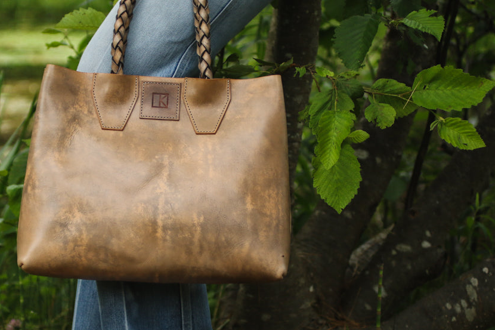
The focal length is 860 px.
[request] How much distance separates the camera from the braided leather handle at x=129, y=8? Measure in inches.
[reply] 48.3 inches or so.
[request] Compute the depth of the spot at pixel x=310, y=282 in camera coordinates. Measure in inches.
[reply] The depth is 62.6 inches.
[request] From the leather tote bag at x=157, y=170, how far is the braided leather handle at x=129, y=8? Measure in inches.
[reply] Just about 9.5 inches.
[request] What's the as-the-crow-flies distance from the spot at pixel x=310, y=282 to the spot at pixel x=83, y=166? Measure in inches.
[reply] It's about 23.8 inches.
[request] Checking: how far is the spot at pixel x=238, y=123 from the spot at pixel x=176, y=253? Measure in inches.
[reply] Roughly 7.9 inches.
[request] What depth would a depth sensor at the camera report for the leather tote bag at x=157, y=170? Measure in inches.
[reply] Close to 46.1 inches.
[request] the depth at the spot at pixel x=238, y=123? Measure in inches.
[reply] 46.9 inches from the camera.
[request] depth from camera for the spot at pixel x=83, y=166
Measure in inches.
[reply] Around 46.3 inches.
